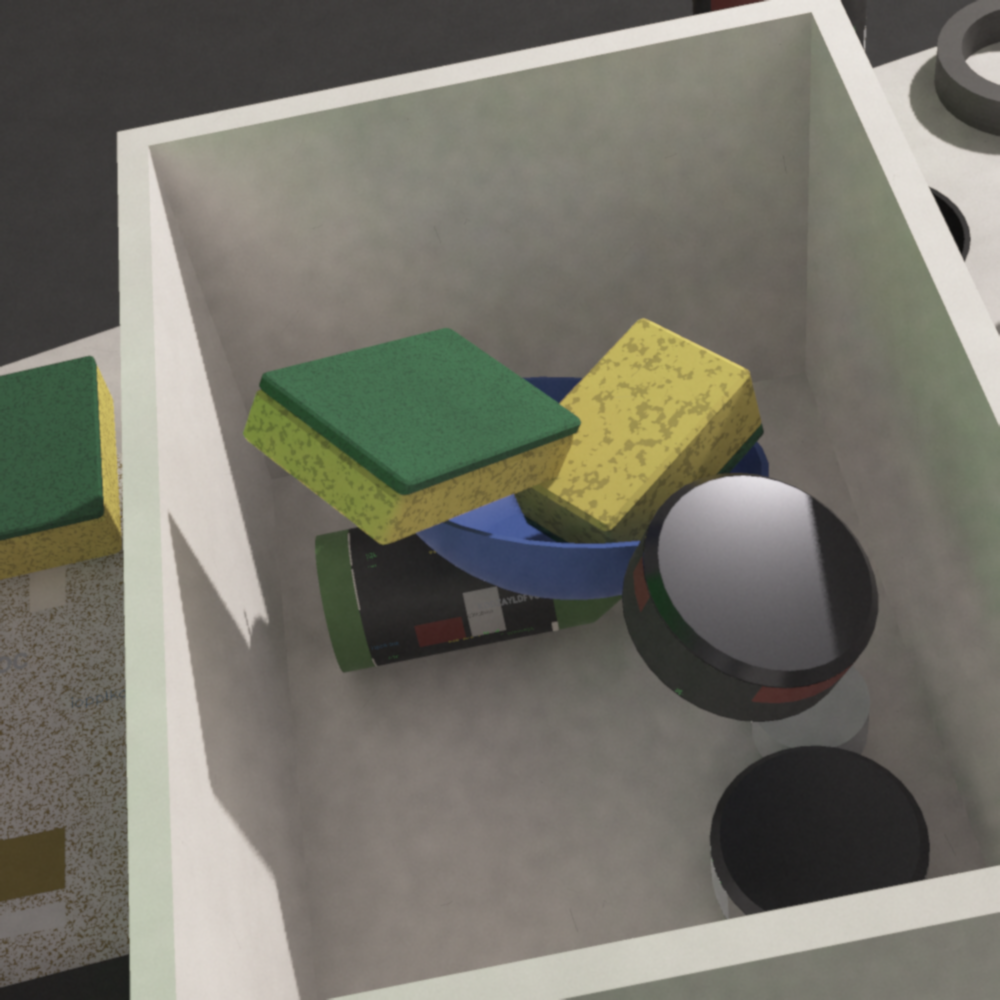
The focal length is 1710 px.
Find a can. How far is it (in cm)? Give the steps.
Location: (749, 597)
Opposite edges: (642, 538), (857, 658)
Span in the image = √((857 - 642)² + (658 - 538)²) = 246 px
Physical span ≈ 8.3 cm
Distance from the camera = focal length × physical span / span in the image = 1710 × 8.3 / 246 = 57.7 cm
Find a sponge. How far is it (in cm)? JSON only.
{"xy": [409, 431], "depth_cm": 58.0}
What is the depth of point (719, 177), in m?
0.754
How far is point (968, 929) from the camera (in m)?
0.456
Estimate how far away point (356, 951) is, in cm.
70.0
